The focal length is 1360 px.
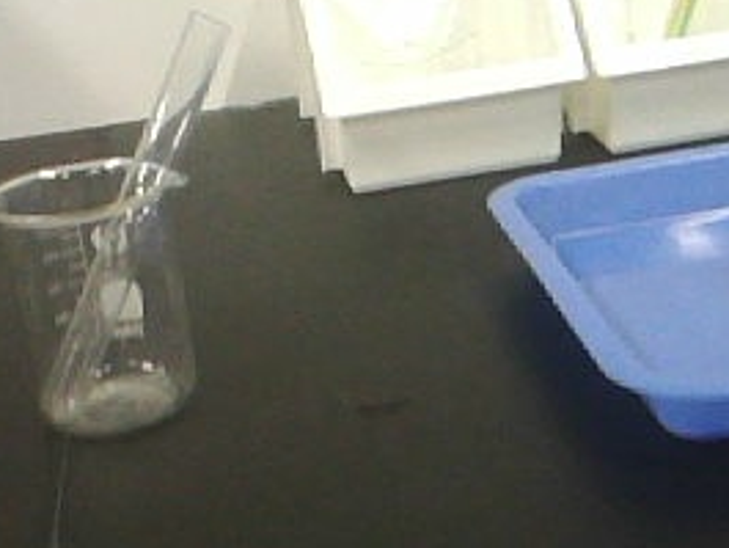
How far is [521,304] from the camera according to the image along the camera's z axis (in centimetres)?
63.2

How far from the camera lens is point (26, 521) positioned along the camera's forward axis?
0.499 metres

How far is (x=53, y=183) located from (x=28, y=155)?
0.422 metres

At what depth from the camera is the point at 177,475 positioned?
518mm

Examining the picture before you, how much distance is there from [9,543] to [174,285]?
0.130 meters

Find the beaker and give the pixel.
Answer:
[105, 301]

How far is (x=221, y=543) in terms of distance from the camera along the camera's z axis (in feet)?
1.539

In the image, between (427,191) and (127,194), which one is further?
(427,191)

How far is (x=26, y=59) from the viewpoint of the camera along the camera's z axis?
1029 millimetres

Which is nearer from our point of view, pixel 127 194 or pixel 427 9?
pixel 127 194

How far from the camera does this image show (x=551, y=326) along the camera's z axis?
0.605 metres

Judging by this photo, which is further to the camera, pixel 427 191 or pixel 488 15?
pixel 488 15

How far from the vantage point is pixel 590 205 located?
69.7cm

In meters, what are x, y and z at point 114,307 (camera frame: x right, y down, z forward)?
(-0.100, 0.014, 0.542)

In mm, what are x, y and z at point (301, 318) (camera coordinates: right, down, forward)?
(-30, 22, 649)

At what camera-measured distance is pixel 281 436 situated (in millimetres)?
538

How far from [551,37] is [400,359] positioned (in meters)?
0.290

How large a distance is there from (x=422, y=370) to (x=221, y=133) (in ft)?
1.460
